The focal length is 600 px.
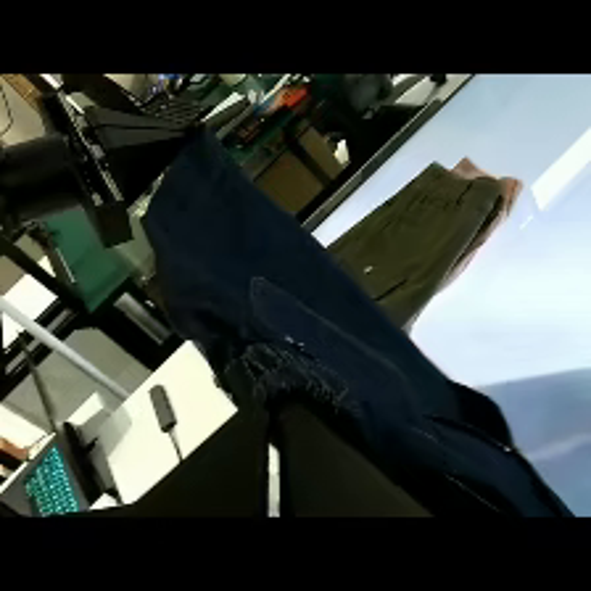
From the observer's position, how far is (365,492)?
13.2 centimetres

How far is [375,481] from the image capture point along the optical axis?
13.6cm
